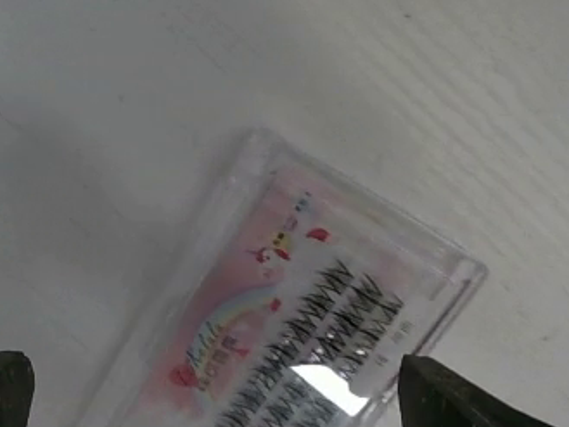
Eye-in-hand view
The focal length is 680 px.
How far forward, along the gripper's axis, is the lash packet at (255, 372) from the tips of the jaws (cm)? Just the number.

1.6

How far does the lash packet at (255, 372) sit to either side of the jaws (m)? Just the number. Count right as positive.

0.010

